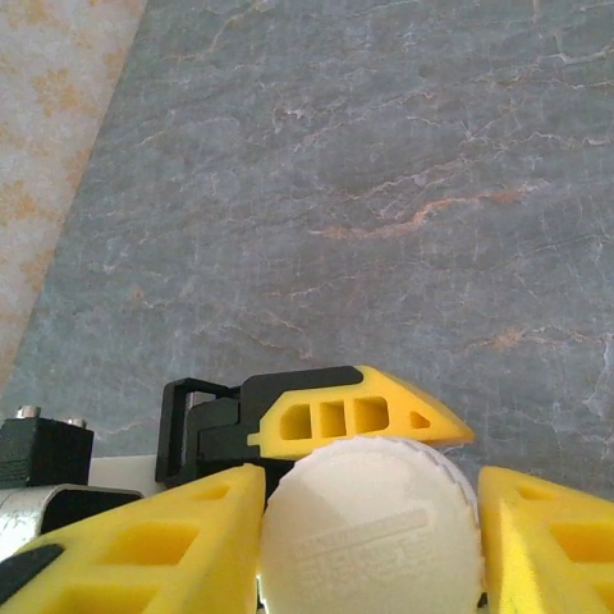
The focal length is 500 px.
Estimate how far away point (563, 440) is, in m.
0.303
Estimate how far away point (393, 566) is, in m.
0.084
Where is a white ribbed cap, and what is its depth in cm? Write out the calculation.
Location: (372, 530)
Opposite edges: (264, 525), (477, 525)
Size in the image = 477 - 264 = 213 px
Real size ≈ 3.8 cm
Distance from the camera = focal length * real size / size in the image = 500 * 3.8 / 213 = 8.9 cm
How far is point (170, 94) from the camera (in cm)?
54.1
